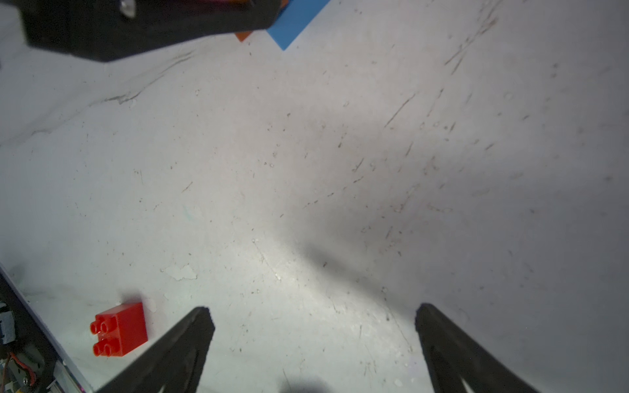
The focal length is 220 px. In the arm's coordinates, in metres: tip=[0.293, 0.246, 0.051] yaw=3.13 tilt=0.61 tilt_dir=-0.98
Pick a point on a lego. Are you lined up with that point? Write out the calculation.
Lego: pixel (119, 325)
Spot straight below the gripper: (334, 287)
Error right in the image: about -0.173 m
Error up in the image: about -0.047 m
Image right, in the arm's axes = (cos(yaw), sin(yaw)) = (cos(3.13), sin(3.13)) = (-1.000, 0.012)
Image up, in the arm's axes = (-sin(yaw), cos(yaw)) = (-0.012, -1.000)
Move = error right * image right + error up * image up = -0.173 * (-1.000, 0.012) + (-0.047) * (-0.012, -1.000) = (0.174, 0.045) m
Goal = tip + move = (0.293, 0.246) + (0.174, 0.045) = (0.467, 0.291) m
Length of the move = sqrt(0.174^2 + 0.045^2) = 0.180 m
Lined up (within 0.02 m)? 0.180 >= 0.02, so no
